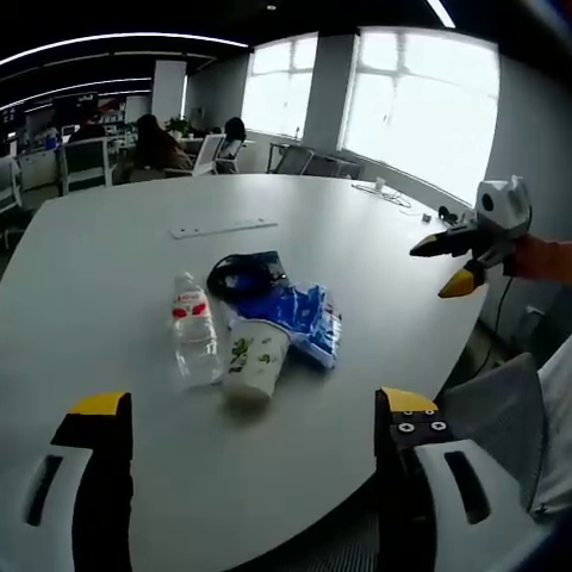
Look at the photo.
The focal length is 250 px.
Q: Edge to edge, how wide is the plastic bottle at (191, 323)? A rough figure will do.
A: around 5 centimetres
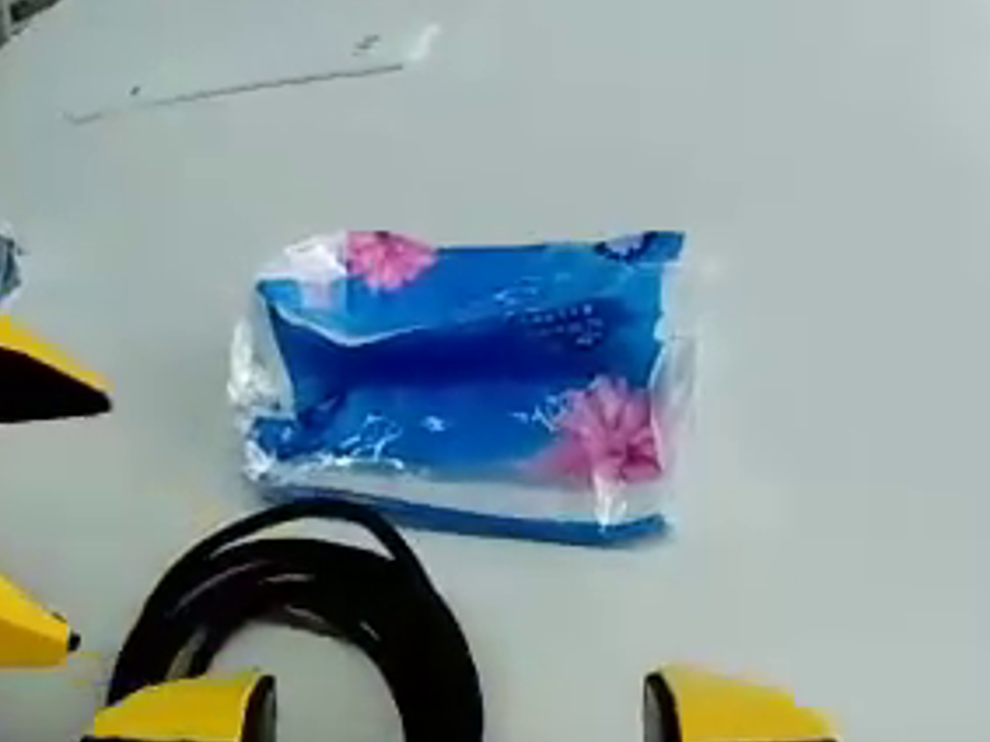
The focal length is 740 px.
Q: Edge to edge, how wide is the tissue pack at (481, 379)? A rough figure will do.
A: around 14 centimetres
